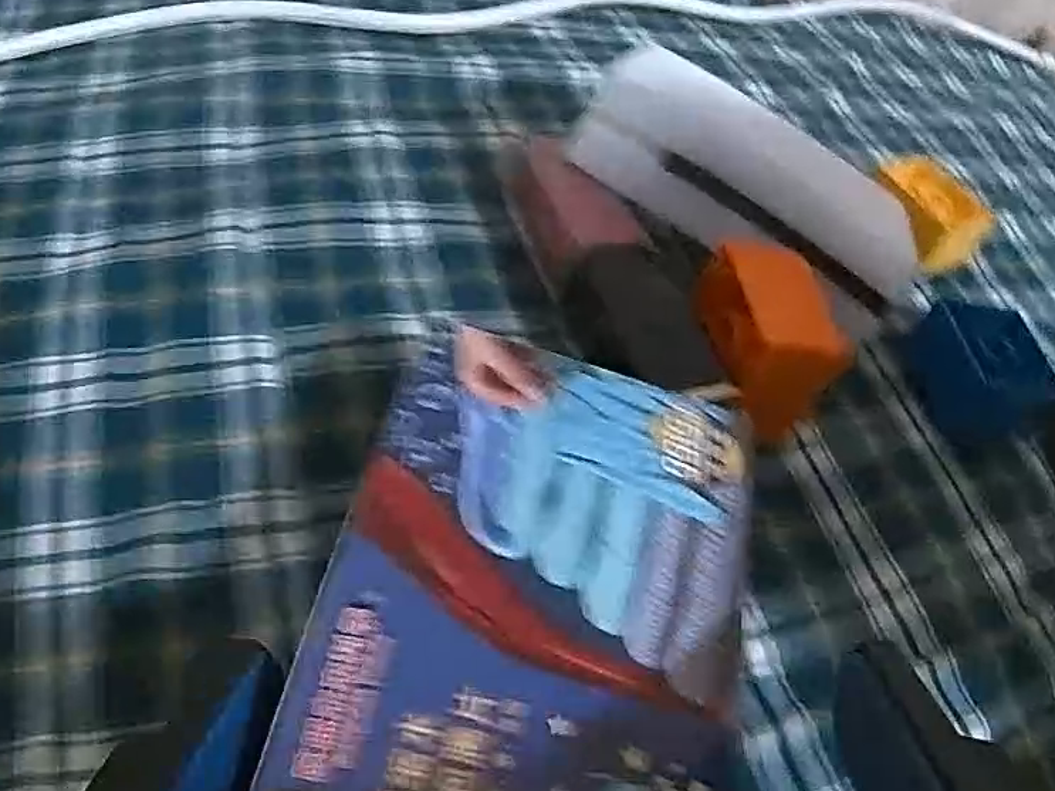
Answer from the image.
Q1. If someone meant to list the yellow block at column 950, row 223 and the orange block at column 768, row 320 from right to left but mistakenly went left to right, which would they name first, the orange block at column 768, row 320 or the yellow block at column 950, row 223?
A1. the orange block

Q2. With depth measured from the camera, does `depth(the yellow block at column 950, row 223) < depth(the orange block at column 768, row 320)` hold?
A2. no

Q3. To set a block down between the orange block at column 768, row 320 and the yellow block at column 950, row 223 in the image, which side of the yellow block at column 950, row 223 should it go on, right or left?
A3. left

